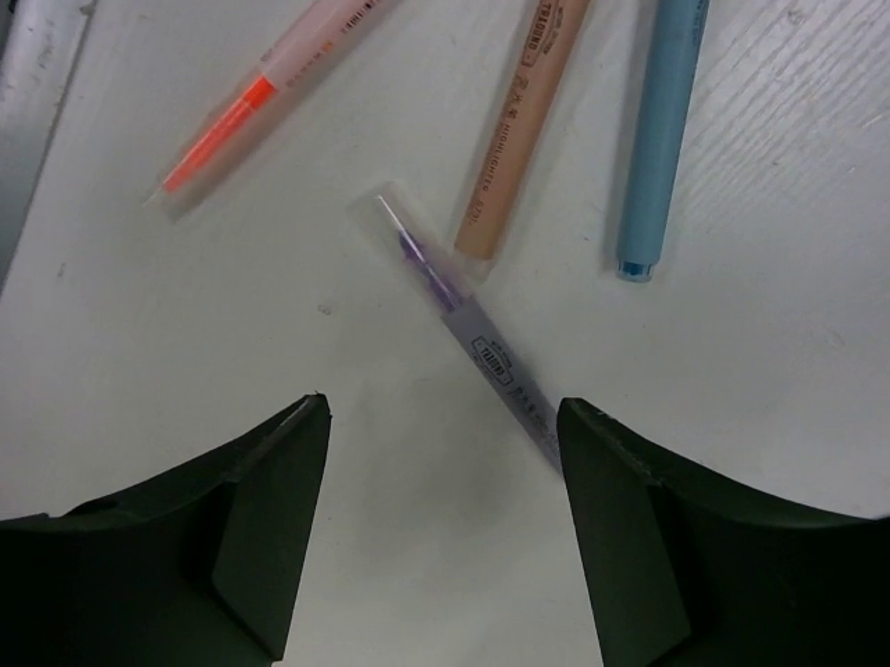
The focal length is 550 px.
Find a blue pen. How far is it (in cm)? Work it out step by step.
Pixel: (677, 31)
Endpoints: (636, 134), (680, 143)
Apparent size = √((680 - 636)² + (143 - 134)²) = 45 px
Actual size ≈ 1.0 cm
Distance from the camera = focal length × actual size / apparent size = 550 × 1.0 / 45 = 12.2 cm
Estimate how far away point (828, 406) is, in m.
0.162
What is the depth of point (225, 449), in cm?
10.2
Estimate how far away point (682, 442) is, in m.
0.173
